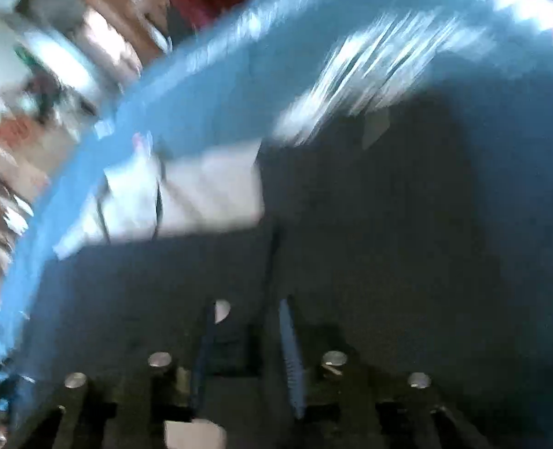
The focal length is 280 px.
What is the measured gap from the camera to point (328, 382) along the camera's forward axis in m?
0.070

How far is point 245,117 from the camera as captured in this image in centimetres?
28.2

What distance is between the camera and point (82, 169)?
0.614 m

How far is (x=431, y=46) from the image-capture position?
0.181 m

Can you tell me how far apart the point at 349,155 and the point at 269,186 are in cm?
6.2

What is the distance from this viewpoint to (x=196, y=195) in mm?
243

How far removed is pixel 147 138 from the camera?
1.415 ft

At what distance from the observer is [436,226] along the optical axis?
0.127 metres

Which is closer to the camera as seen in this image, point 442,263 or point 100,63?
point 442,263

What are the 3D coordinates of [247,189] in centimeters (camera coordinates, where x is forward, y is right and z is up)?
(21.5, -2.2, 2.7)

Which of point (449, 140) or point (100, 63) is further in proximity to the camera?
point (100, 63)

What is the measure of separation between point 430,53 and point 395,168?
0.408 feet

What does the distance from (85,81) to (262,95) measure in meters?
2.475

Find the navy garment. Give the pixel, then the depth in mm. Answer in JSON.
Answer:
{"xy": [388, 245], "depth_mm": 137}

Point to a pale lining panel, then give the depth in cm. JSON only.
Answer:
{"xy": [204, 194], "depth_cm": 23.8}

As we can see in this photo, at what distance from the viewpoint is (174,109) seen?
17.20 inches

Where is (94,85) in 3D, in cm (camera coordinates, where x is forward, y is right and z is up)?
(191.5, -158.3, 128.7)

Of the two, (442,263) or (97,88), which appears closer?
(442,263)

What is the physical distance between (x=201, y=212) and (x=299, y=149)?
93mm
